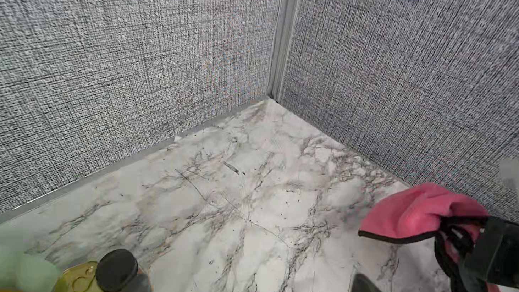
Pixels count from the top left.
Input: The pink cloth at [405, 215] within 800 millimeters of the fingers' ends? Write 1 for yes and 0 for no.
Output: 1
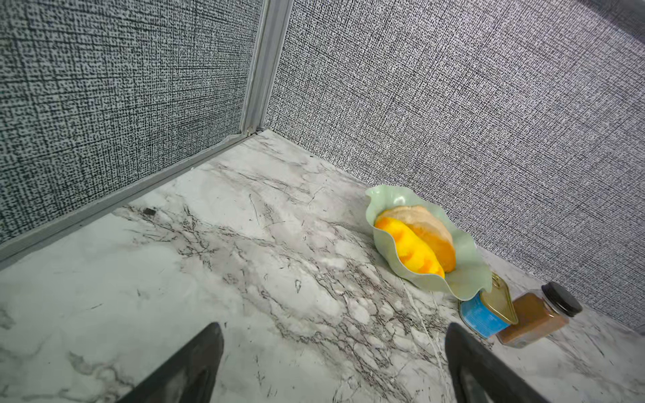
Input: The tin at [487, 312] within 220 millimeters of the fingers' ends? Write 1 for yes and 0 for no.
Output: 0
